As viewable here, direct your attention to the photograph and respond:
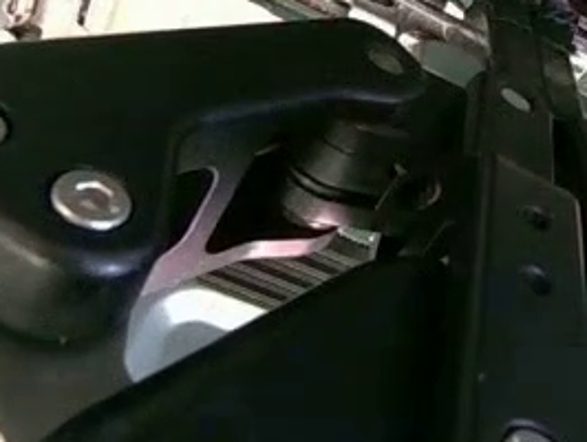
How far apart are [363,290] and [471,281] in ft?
0.03

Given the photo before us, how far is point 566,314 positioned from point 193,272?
0.04m

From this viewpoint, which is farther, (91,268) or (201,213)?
(201,213)

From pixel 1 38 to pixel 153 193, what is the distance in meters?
0.12

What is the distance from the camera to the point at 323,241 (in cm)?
11.3

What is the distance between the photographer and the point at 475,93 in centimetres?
11.5

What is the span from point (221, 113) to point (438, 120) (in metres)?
0.03

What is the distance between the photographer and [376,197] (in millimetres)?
111

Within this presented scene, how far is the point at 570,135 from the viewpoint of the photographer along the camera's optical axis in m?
0.12

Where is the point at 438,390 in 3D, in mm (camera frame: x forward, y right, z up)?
(71, 12, -13)

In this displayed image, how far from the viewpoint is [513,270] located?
0.264 feet

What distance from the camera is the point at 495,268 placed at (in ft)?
0.26

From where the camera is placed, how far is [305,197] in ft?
0.37

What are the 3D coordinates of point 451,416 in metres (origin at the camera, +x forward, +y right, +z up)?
(0.066, 0.012, -0.014)

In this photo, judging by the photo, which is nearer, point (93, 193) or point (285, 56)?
point (93, 193)

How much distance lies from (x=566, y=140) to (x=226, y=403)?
68 millimetres

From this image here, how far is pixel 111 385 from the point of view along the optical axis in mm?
77

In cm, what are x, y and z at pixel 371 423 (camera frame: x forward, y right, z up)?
(7.1, 0.6, -1.6)

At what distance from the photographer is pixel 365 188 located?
11.1 centimetres

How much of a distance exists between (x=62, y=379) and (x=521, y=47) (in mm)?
81
